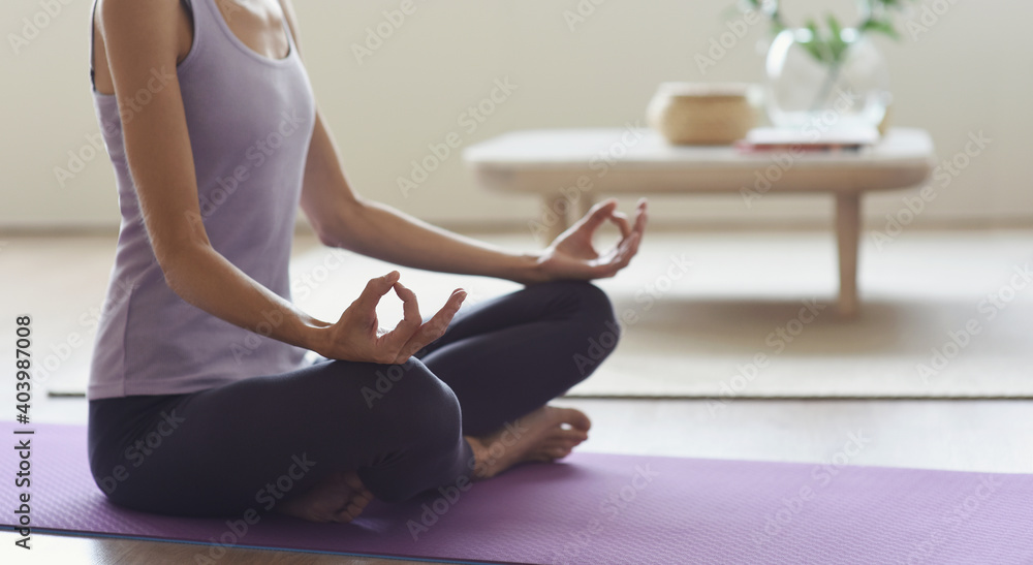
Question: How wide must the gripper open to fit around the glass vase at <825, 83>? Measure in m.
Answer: 0.24

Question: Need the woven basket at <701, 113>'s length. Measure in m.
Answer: 0.21

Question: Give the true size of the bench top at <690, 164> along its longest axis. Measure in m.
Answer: 0.86

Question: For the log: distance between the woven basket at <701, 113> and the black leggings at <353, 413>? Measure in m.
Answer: 1.57

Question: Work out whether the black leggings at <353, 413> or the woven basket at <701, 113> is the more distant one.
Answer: woven basket

